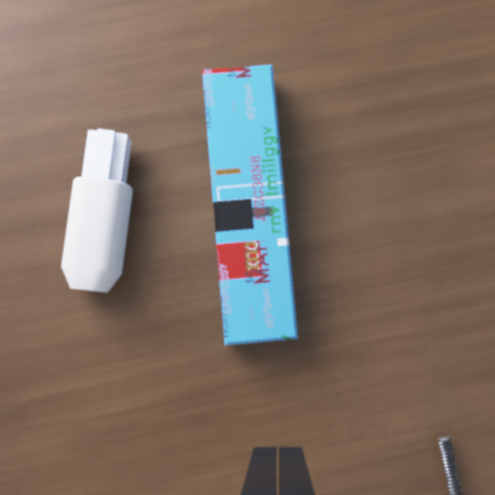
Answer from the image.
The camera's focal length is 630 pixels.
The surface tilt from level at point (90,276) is 24°.
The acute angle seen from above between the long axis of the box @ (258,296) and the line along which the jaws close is 85°.
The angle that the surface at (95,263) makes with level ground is 5°.
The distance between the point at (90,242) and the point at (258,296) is 5.1 cm.
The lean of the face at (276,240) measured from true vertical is 90°.
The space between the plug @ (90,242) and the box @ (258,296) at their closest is 2.4 cm.
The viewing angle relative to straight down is 7°.
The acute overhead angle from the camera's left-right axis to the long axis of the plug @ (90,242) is 84°.
